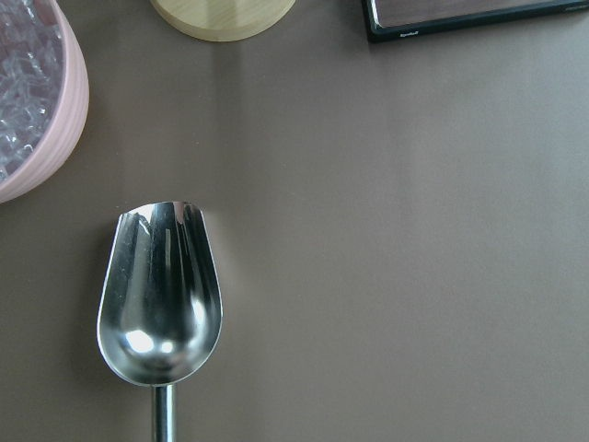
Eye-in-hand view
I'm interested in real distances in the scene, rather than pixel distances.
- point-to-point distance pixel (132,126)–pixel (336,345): 261 millimetres.
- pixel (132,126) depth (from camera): 376 millimetres.
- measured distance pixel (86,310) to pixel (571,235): 418 millimetres.
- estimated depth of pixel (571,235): 360 millimetres.
